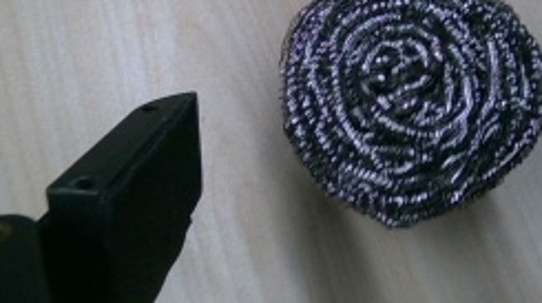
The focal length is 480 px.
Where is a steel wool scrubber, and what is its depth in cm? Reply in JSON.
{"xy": [412, 109], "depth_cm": 10.1}
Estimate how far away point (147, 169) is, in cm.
7.2
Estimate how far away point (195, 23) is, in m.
0.145
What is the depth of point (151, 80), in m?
0.142
